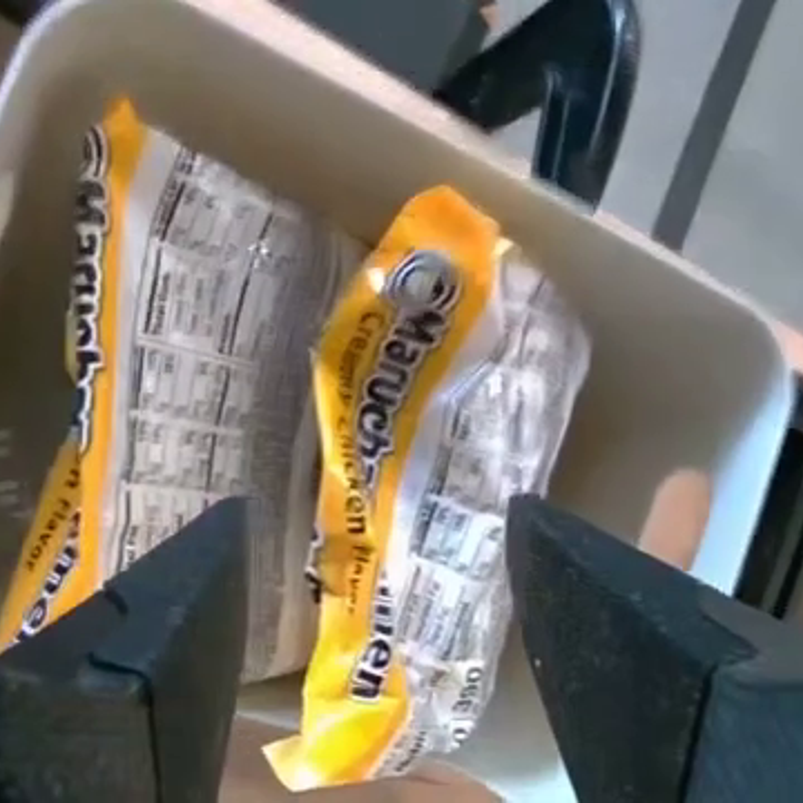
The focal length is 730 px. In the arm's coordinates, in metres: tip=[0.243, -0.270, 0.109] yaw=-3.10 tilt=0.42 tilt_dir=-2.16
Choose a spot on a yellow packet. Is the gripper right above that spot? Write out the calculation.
Yellow packet: pixel (453, 349)
Spot straight below the gripper: (315, 490)
Error right in the picture ≈ 0.029 m
Error up in the picture ≈ 0.030 m
Picture right, in the arm's axes = (cos(yaw), sin(yaw)) = (cos(-3.10), sin(-3.10)) = (-0.999, -0.042)
Picture up, in the arm's axes = (-sin(yaw), cos(yaw)) = (0.042, -0.999)
Move = error right × picture right + error up × picture up = 0.029 × (-0.999, -0.042) + 0.030 × (0.042, -0.999) = (-0.028, -0.031) m
Goal = tip + move = (0.243, -0.270) + (-0.028, -0.031) = (0.215, -0.301) m
Distance to move = √((-0.028)² + (-0.031)²) = 0.042 m
Lined up (within 0.02 m)? 0.042 ≥ 0.02, so no
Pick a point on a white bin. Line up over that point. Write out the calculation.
White bin: pixel (235, 79)
Spot straight below the gripper: (315, 490)
Error right in the picture ≈ -0.016 m
Error up in the picture ≈ 0.087 m
Picture right, in the arm's axes = (cos(yaw), sin(yaw)) = (cos(-3.10), sin(-3.10)) = (-0.999, -0.042)
Picture up, in the arm's axes = (-sin(yaw), cos(yaw)) = (0.042, -0.999)
Move = error right × picture right + error up × picture up = -0.016 × (-0.999, -0.042) + 0.087 × (0.042, -0.999) = (0.020, -0.086) m
Goal = tip + move = (0.243, -0.270) + (0.020, -0.086) = (0.263, -0.356) m
Distance to move = √(0.020² + (-0.086)²) = 0.088 m
Lined up to begin with (within 0.02 m)? 0.088 ≥ 0.02, so no
